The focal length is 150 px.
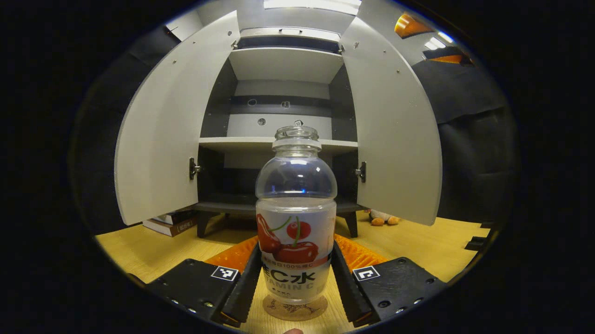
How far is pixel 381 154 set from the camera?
0.993 feet

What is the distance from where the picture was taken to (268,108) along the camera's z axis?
59.9 centimetres

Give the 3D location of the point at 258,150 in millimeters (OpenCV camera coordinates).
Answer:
(-138, -71, 472)

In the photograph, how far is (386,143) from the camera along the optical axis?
0.929 ft

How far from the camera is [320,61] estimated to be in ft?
1.487

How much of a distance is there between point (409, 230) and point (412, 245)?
4.61 inches

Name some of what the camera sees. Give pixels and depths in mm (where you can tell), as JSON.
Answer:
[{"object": "light wooden floor", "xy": [140, 251]}, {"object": "tall grey cabinet", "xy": [283, 65], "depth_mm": 485}, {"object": "round brown cork coaster", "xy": [295, 311]}, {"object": "small plush toy", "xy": [382, 217], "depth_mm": 444}]

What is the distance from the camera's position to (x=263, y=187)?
0.099 m

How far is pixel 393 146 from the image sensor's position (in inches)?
10.37

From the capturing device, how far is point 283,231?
82 millimetres

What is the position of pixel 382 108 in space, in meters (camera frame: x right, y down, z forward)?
(0.187, -0.160, 0.280)

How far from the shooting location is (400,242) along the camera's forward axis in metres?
0.302

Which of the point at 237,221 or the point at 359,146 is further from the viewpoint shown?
the point at 237,221

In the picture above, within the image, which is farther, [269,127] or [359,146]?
[269,127]

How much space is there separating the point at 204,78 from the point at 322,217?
42.4 cm

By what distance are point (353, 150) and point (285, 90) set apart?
0.464 m

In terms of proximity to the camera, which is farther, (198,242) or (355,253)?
(198,242)

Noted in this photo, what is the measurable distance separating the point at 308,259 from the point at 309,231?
2.4 cm
